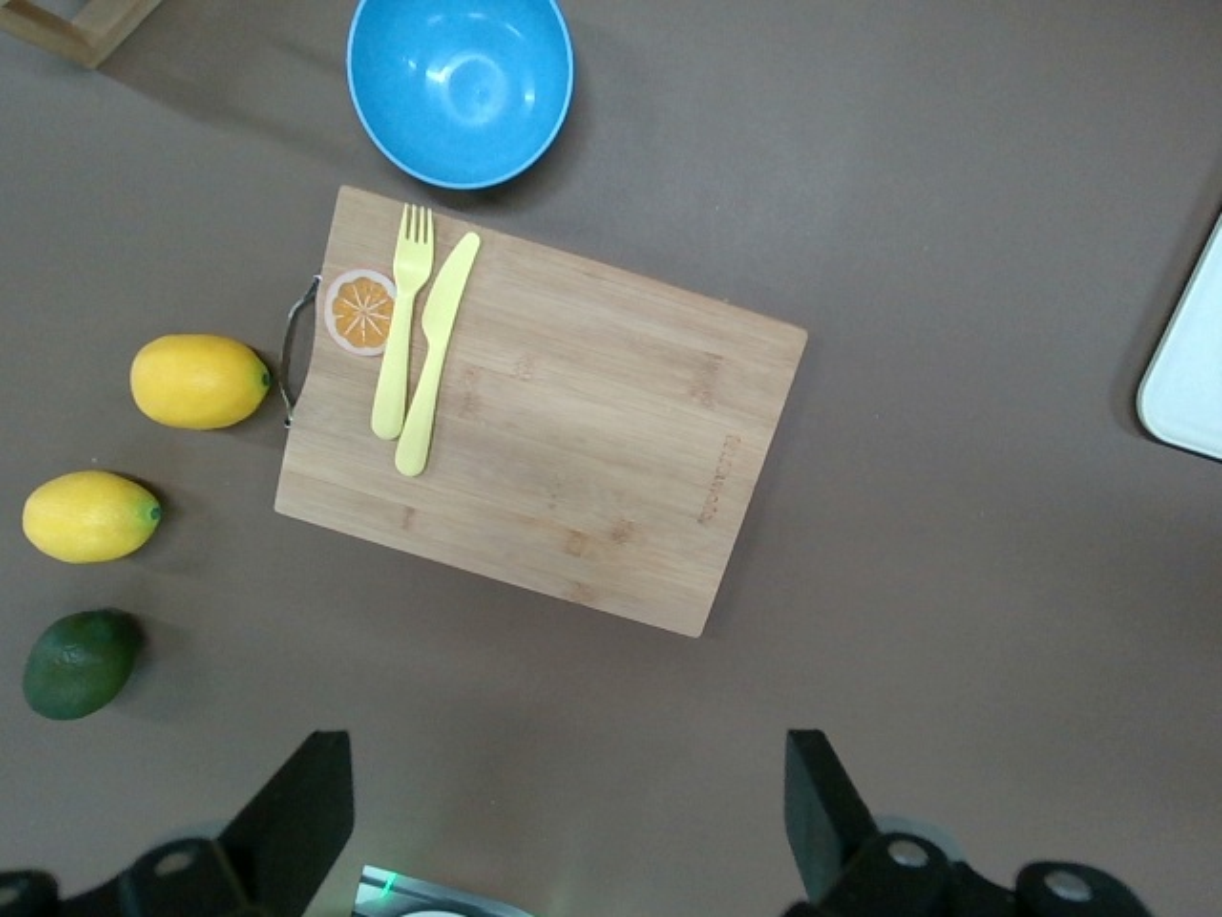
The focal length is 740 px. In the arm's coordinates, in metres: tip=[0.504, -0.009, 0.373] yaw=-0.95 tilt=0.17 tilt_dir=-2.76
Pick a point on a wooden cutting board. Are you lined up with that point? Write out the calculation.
Wooden cutting board: at (608, 409)
Spot straight below the gripper: (623, 422)
Error right in the image ≈ -0.010 m
Error up in the image ≈ 0.008 m
Image right, in the arm's axes = (cos(yaw), sin(yaw)) = (cos(-0.95), sin(-0.95)) = (0.582, -0.813)
Image up, in the arm's axes = (-sin(yaw), cos(yaw)) = (0.813, 0.582)
Move = error right × image right + error up × image up = -0.010 × (0.582, -0.813) + 0.008 × (0.813, 0.582) = (0.001, 0.013) m
Target = tip + move = (0.504, -0.009) + (0.001, 0.013) = (0.505, 0.004) m
Distance to move = √(0.001² + 0.013²) = 0.013 m
Lined up (within 0.02 m)? 0.013 < 0.02, so yes
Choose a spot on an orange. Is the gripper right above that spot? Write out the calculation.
Orange: at (358, 306)
Spot straight below the gripper: (623, 422)
Error right in the image ≈ -0.179 m
Error up in the image ≈ 0.083 m
Image right, in the arm's axes = (cos(yaw), sin(yaw)) = (cos(-0.95), sin(-0.95)) = (0.582, -0.813)
Image up, in the arm's axes = (-sin(yaw), cos(yaw)) = (0.813, 0.582)
Move = error right × image right + error up × image up = -0.179 × (0.582, -0.813) + 0.083 × (0.813, 0.582) = (-0.037, 0.194) m
Target = tip + move = (0.504, -0.009) + (-0.037, 0.194) = (0.467, 0.185) m
Distance to move = √((-0.037)² + 0.194²) = 0.197 m
Lined up (within 0.02 m)? 0.197 ≥ 0.02, so no
